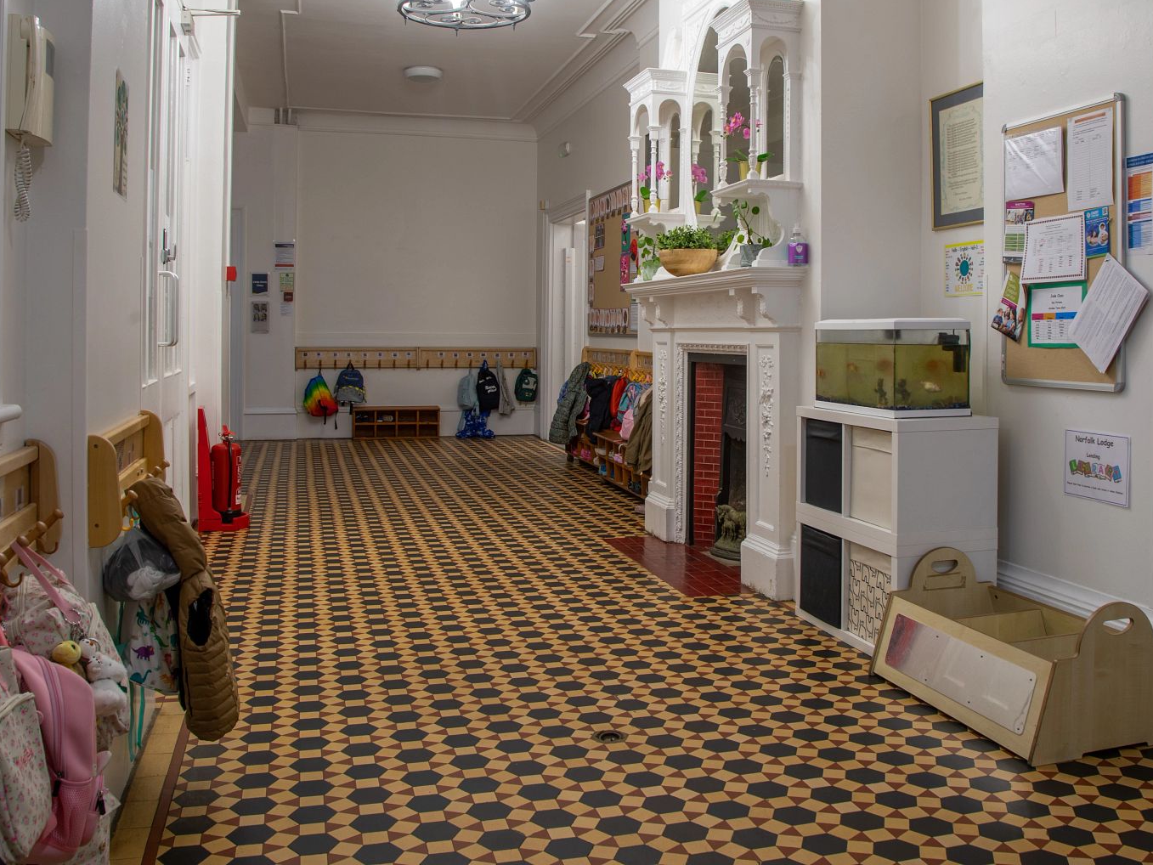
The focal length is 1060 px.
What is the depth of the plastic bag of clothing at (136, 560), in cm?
249.8
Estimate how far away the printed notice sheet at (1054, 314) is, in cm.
354.9
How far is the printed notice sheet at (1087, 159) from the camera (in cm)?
337.9
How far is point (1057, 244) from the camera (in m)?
3.523
